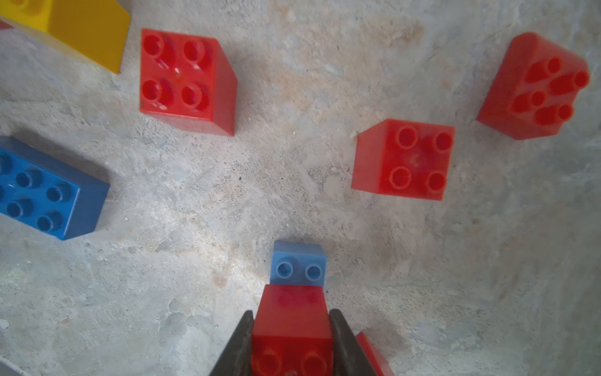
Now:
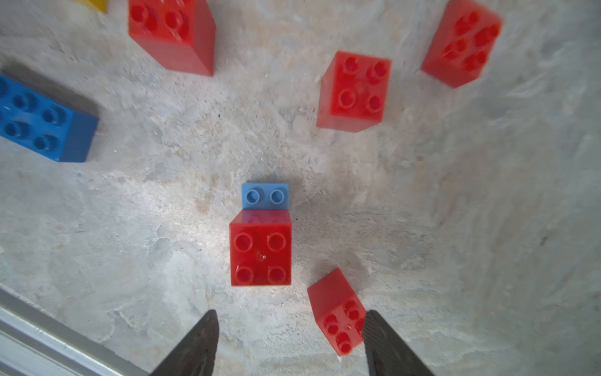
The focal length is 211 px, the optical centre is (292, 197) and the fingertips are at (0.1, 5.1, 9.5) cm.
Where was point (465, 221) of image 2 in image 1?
[532, 293]
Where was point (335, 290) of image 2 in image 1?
out of view
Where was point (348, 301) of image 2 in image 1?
out of view
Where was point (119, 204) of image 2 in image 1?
[129, 276]
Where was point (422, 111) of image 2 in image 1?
[478, 166]
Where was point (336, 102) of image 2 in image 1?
[387, 180]
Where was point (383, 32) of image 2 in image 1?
[431, 79]
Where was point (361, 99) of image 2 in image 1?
[418, 177]
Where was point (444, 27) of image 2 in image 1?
[509, 73]
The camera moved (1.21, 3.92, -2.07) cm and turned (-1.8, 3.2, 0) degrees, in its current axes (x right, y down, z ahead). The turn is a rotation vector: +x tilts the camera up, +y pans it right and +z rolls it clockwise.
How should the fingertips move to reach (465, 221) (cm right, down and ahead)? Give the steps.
In image 1: (532, 293)
Lens distortion: small
Corrected for the turn = (532, 293) rotated by (1.8, -3.2, 0) degrees = (504, 280)
Parallax in y = 280 - 221 = 59 px
Pixels from centre = 280 - 197 = 83 px
Depth = (focal length * move down - pixels from centre * move ahead) / parallax = (211 * 3.92 - 83 * (-2.07)) / 59 = (827.12 - (-171.81)) / 59 = 998.93 / 59 = 16.9 cm
Right of the camera: about 14.0 cm
Down from the camera: about 1.7 cm
Offset = (right, down, depth) - fingertips = (14.0, 1.7, 16.9) - (0.1, 5.1, 9.5) = (13.9, -3.4, 7.4) cm
Is that point where the fingertips would close? no
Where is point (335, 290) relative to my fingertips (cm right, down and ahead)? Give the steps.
In image 1: out of view, so can't triangulate
Depth by eye: about 15.2 cm
Right of the camera: about 3.2 cm
Down from the camera: about 6.3 cm
Offset = (right, down, depth) - fingertips = (3.2, 6.3, 15.2) - (0.1, 5.1, 9.5) = (3.1, 1.2, 5.7) cm
Is that point where the fingertips would close? no
